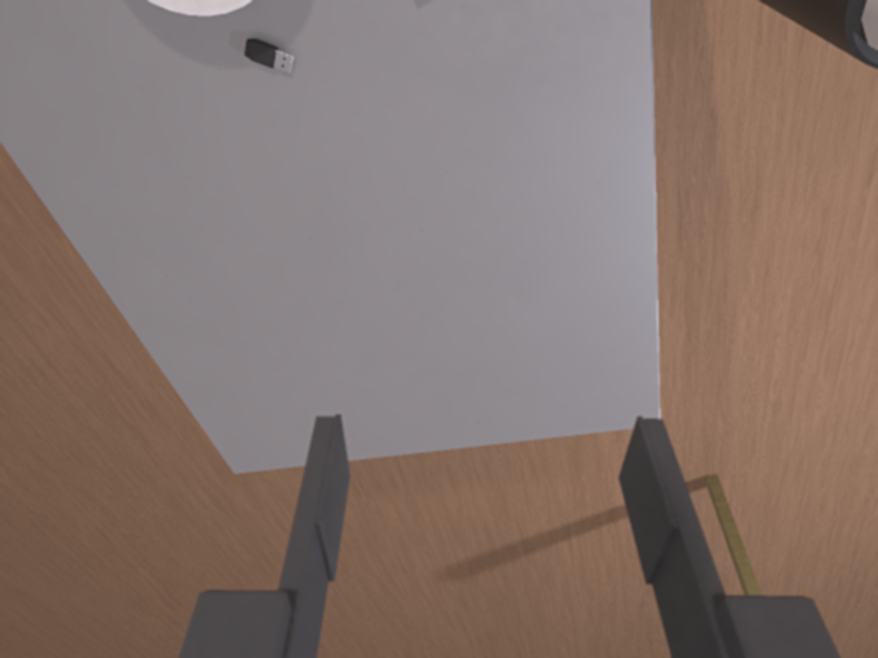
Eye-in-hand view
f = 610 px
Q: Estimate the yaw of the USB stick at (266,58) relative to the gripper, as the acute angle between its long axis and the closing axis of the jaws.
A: 20°
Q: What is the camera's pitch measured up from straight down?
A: 39°
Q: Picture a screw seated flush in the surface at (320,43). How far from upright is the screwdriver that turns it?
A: 0°
